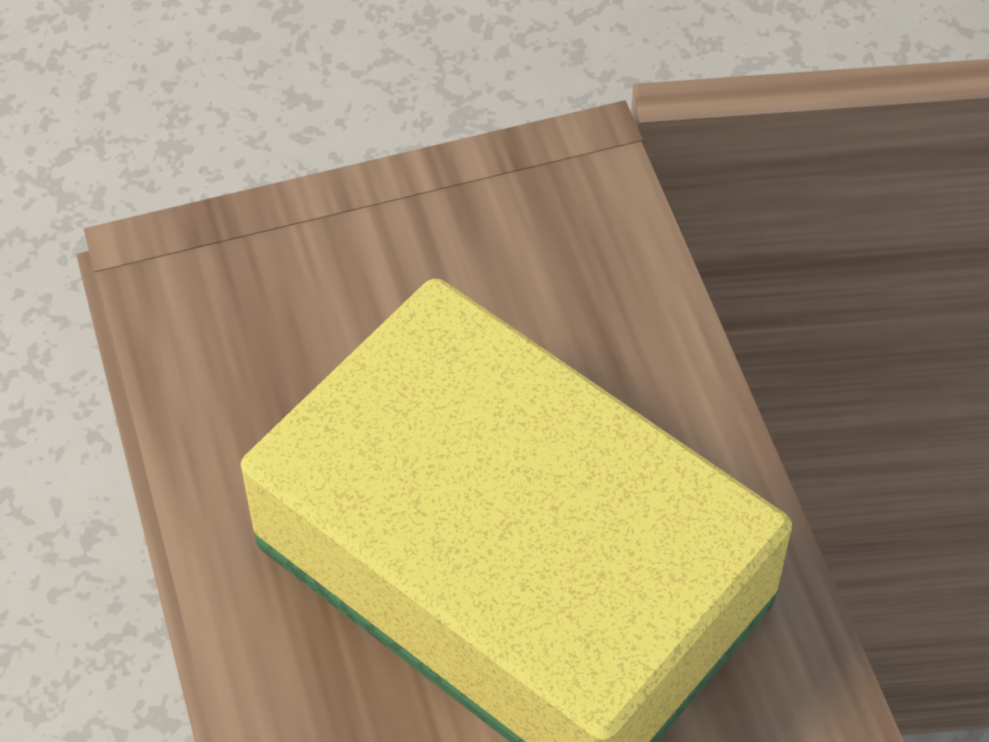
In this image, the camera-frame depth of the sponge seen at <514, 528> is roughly 0.478 m.
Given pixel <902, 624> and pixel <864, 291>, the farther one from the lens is pixel <902, 624>.
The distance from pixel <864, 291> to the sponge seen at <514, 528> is 0.230 m.
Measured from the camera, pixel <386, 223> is 0.573 m away.
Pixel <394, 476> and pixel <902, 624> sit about 0.436 m from each other.
